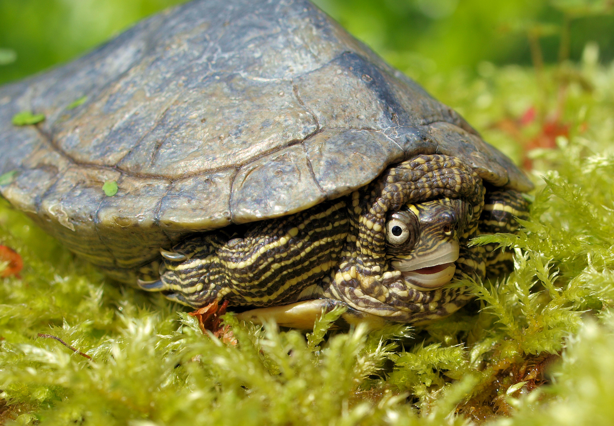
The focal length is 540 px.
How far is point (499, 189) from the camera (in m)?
0.126
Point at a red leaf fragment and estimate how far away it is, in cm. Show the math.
Location: (214, 321)
Edge pixels: (202, 307), (235, 345)
Size in pixels = √((235 − 202)² + (345 − 307)²) = 50 px
Actual size ≈ 1.1 cm
Depth = focal length × actual size / size in pixels = 540 × 1.1 / 50 = 11.9 cm
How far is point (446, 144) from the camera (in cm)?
11.9
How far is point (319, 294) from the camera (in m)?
0.118
